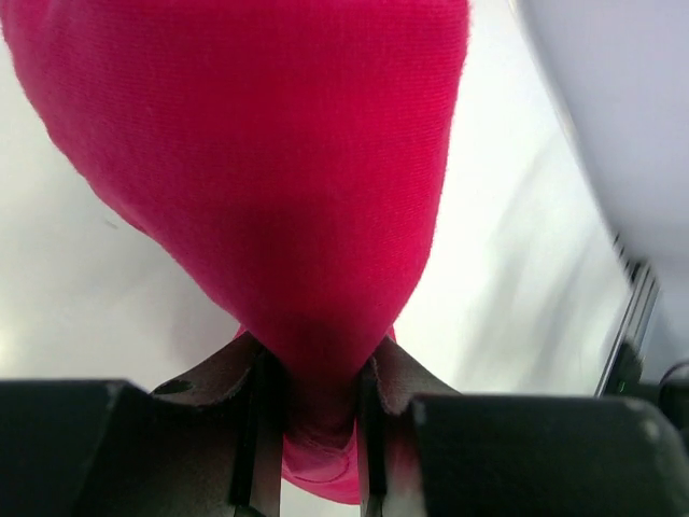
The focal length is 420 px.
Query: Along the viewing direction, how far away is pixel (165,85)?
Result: Estimated at 6.0 centimeters.
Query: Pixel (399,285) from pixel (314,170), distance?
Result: 3.2 centimeters or so.
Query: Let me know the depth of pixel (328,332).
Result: I'd estimate 8.6 centimeters.
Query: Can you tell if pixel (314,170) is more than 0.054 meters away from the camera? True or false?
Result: true
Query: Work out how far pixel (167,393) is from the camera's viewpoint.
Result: Maybe 7.0 centimeters.
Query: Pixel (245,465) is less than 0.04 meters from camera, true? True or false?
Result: false
